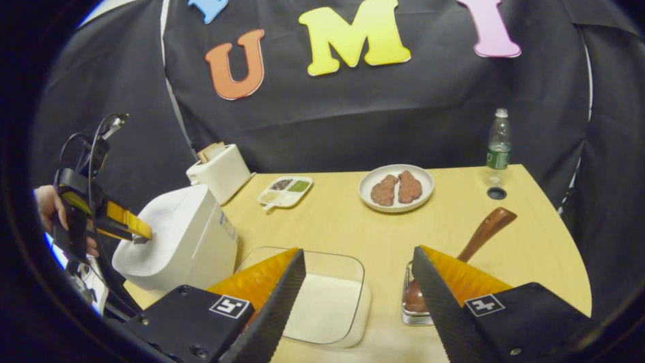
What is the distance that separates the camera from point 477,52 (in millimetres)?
428

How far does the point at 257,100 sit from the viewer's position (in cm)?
76.9

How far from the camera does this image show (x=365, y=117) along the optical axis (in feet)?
2.21

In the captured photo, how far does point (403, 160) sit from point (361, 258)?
0.45 meters

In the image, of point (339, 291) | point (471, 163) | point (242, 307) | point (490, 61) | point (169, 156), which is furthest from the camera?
point (169, 156)

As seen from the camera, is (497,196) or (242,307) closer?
(242,307)

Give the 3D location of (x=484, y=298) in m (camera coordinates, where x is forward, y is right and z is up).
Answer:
(0.061, 0.065, -0.059)

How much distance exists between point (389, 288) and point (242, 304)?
0.30m

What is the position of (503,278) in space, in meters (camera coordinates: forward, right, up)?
(0.227, 0.276, -0.187)

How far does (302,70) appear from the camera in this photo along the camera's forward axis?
668mm

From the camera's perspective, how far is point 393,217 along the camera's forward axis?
1.496 ft

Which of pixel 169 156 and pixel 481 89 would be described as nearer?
pixel 481 89

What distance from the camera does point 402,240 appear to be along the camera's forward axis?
39.3 cm

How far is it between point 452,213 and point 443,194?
3.00 inches

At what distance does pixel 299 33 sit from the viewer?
0.60 m

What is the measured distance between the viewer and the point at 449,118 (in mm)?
573

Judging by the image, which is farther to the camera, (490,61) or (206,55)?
(206,55)

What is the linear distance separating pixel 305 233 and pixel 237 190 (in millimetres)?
393

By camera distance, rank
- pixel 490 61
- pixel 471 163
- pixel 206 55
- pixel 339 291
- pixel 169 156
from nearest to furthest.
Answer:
pixel 339 291
pixel 490 61
pixel 471 163
pixel 206 55
pixel 169 156

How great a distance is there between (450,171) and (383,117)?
0.935ft

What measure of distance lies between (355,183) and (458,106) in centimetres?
42.1

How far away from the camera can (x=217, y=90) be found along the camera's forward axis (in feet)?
2.54

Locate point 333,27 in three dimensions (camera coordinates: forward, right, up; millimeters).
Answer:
(561, 11, 576)
